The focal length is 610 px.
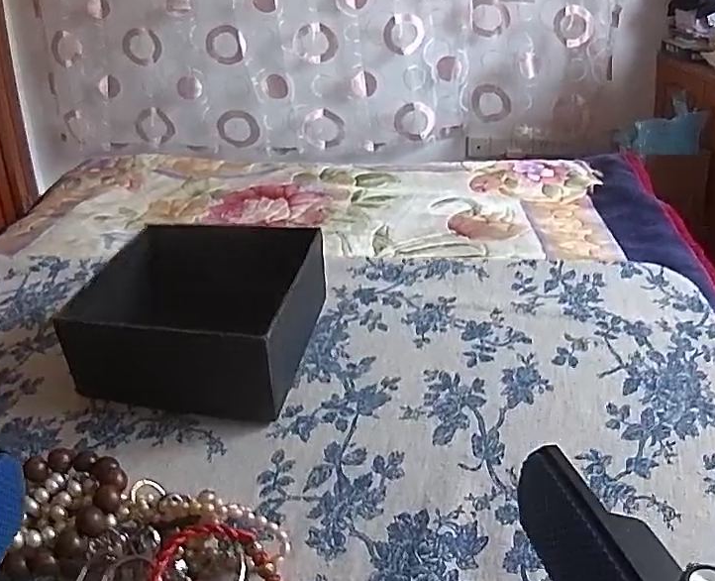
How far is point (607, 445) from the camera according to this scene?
0.294m

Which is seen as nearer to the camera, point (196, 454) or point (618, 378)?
point (196, 454)

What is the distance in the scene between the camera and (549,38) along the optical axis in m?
1.977

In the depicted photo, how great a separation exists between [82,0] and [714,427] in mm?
2372

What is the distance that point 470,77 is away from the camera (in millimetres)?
2091

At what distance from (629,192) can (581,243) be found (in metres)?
0.284

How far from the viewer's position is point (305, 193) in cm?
139.0

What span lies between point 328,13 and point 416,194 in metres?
1.008

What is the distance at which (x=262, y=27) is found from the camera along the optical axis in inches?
79.51

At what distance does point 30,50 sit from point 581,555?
2561 millimetres

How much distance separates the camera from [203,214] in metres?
1.331

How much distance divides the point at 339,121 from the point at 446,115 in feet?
1.296

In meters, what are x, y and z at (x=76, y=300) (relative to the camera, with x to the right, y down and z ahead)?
(-0.162, 0.006, 0.327)

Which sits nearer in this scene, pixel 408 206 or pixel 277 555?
pixel 277 555

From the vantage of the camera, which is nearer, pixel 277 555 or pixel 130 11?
pixel 277 555

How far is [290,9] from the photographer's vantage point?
6.526ft

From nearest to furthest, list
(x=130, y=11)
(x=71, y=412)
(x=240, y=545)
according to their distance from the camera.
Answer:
(x=240, y=545) < (x=71, y=412) < (x=130, y=11)

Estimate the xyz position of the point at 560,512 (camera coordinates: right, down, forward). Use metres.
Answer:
(0.034, 0.036, 0.093)

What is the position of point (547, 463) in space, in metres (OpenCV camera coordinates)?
(0.033, 0.029, 0.099)

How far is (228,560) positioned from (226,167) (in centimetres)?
140.1

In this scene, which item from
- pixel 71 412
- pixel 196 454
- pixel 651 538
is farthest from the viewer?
pixel 71 412

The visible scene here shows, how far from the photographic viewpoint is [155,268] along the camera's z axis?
415 mm

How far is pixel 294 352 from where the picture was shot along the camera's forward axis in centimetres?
34.7
